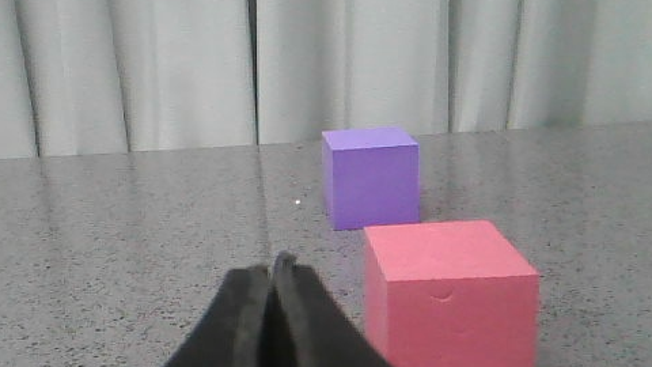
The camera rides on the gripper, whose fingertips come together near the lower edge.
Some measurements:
Q: Distance of the pinkish-red cube at x=453, y=311 from the gripper fingertips in centimeters?
A: 17.0 cm
Q: Distance of the purple cube at x=372, y=176 from the gripper fingertips in centimeters?
A: 35.9 cm
